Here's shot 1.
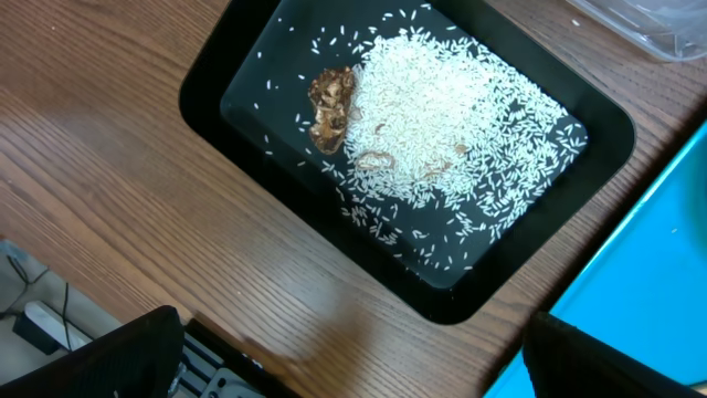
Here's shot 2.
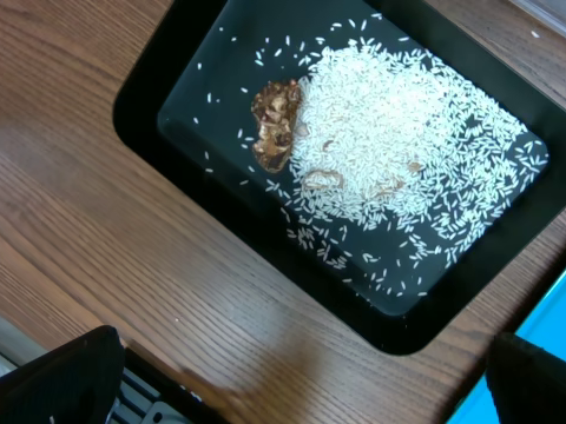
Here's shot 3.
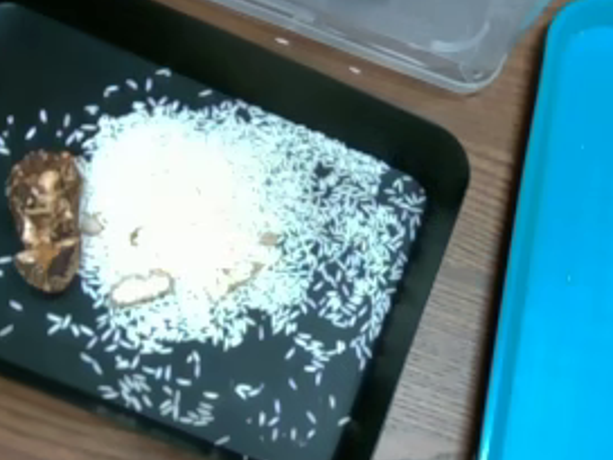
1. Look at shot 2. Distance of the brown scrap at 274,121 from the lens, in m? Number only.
0.258
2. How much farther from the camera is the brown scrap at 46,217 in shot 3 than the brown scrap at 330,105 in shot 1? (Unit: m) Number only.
0.066
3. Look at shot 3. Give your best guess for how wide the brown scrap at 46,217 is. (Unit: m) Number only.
0.028
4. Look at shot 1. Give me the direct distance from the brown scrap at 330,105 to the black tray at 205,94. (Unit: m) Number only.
0.103
